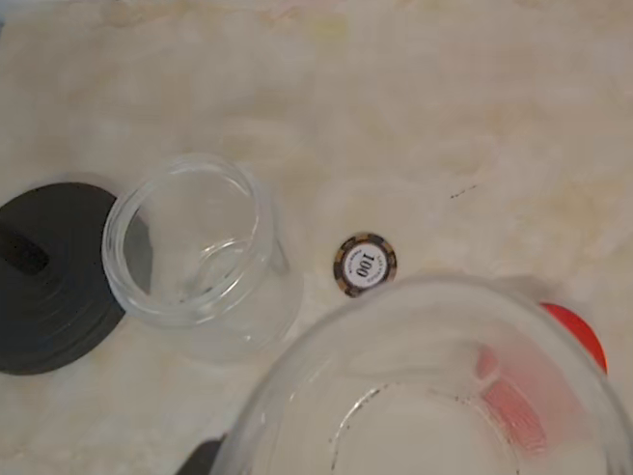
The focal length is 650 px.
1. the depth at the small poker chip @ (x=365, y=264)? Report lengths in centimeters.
About 41.7 cm.
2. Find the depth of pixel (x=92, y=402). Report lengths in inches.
About 16.6 in.
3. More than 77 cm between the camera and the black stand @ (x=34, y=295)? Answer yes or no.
No.
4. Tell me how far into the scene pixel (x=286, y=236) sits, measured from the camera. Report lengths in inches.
About 17.2 in.
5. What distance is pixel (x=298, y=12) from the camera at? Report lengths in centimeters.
About 50.2 cm.
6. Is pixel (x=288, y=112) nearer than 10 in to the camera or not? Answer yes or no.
No.
